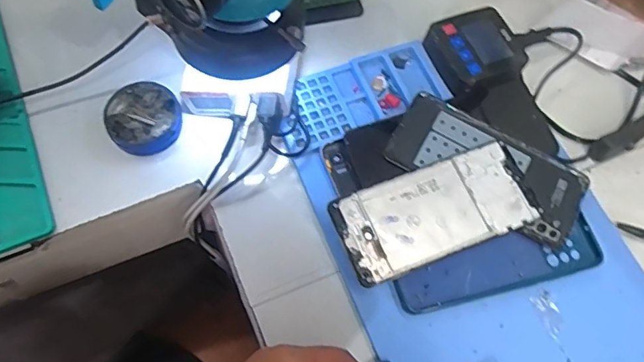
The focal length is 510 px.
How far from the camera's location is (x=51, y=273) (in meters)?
0.446

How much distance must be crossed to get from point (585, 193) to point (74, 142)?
1.390 feet

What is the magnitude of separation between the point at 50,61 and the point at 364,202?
0.375 meters

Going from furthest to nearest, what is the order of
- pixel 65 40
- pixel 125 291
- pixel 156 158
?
pixel 125 291, pixel 65 40, pixel 156 158

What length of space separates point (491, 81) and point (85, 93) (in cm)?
35.6

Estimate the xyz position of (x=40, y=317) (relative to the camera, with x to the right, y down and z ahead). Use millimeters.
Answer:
(-618, 301, 1073)

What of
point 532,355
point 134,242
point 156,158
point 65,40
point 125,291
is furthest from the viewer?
point 125,291

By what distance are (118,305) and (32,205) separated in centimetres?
77.0

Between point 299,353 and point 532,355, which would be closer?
point 299,353

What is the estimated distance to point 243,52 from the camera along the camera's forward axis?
0.344 m

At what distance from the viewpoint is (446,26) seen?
0.452 meters

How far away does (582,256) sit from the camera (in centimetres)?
40.6

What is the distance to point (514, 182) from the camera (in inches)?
16.22

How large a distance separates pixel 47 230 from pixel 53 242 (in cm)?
1.6

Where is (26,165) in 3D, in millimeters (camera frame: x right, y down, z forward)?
(-241, -13, 398)

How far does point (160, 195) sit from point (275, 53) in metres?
0.154

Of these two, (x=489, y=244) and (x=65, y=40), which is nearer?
(x=489, y=244)

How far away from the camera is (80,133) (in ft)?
1.394

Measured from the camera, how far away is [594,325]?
38.8cm

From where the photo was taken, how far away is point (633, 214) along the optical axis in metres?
0.434

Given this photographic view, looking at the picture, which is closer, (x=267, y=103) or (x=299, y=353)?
(x=299, y=353)

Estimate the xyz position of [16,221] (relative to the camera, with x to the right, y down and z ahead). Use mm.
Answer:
(-239, 32, 382)

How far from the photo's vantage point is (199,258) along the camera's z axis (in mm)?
1095
